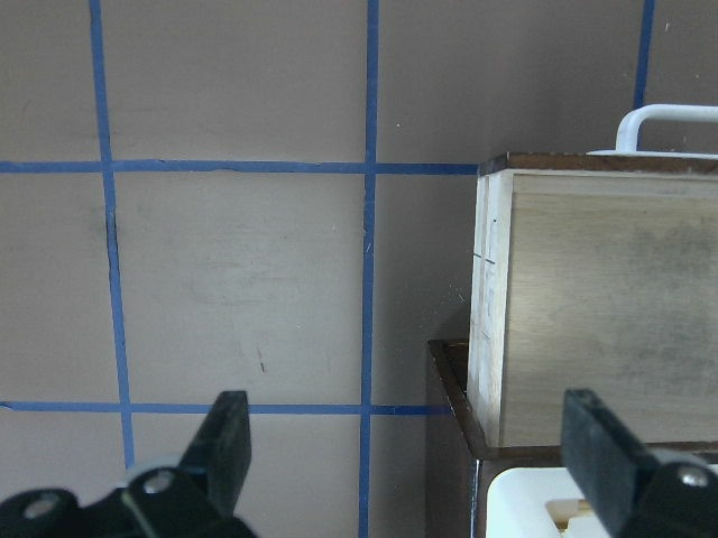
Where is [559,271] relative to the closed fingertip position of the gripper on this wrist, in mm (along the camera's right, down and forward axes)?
(125, -36, 214)

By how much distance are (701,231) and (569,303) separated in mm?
106

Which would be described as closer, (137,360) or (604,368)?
(604,368)

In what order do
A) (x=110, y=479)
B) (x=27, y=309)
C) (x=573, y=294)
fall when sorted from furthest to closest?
(x=110, y=479) > (x=27, y=309) > (x=573, y=294)

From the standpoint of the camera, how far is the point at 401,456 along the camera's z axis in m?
0.533

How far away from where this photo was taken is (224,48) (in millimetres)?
458

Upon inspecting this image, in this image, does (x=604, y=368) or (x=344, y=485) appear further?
(x=344, y=485)

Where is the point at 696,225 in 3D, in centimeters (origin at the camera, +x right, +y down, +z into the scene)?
(23.3, -3.0, 37.1)

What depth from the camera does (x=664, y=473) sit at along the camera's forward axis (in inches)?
3.83

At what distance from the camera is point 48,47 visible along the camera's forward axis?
1.497 ft

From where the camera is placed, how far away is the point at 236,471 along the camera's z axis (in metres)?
0.130

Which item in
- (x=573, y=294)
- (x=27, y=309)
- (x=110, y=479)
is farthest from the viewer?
(x=110, y=479)

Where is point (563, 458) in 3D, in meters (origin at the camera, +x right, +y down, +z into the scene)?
(0.053, 0.052, 0.143)

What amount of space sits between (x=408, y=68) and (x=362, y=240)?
15.8cm

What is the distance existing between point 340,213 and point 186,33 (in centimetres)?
20.5

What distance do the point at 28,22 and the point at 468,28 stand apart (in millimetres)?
382

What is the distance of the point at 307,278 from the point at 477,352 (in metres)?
0.186

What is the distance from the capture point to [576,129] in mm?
474

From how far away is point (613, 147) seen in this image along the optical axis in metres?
0.477

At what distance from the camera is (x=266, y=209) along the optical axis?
48.5 cm

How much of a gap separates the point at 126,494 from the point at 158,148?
1.419 feet

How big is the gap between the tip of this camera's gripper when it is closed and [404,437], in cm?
39.4

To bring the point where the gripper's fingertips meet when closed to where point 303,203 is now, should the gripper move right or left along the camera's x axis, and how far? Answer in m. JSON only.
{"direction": "left", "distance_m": 0.071}

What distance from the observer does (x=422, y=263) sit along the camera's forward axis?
496 mm

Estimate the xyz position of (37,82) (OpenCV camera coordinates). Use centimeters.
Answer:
(-29.2, -16.4, 46.2)

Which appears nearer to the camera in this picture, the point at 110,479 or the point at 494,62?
the point at 494,62

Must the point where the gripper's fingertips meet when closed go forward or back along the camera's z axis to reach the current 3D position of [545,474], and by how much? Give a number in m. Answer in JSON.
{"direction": "forward", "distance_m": 0.141}
